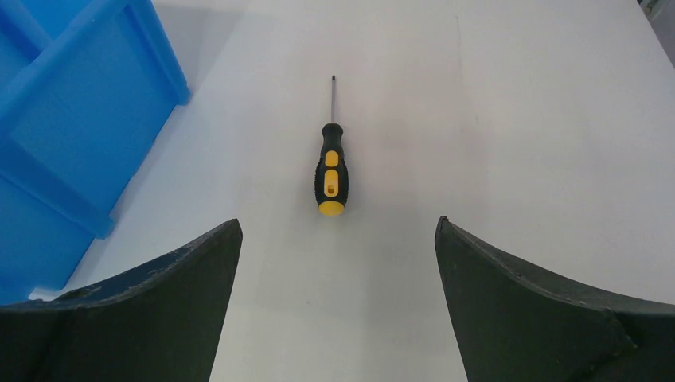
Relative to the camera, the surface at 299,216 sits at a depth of 261mm.
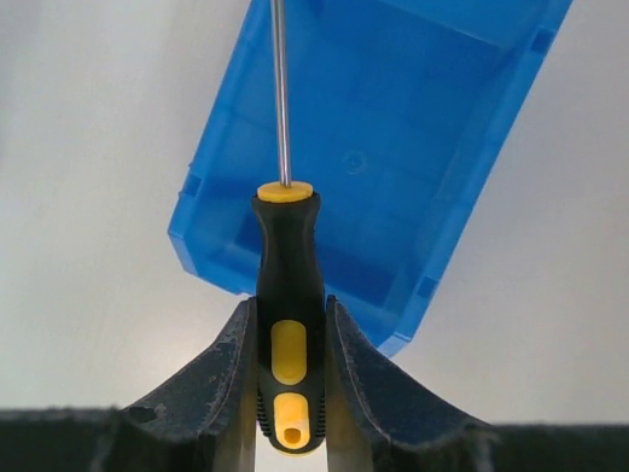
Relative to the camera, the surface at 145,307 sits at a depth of 424mm.
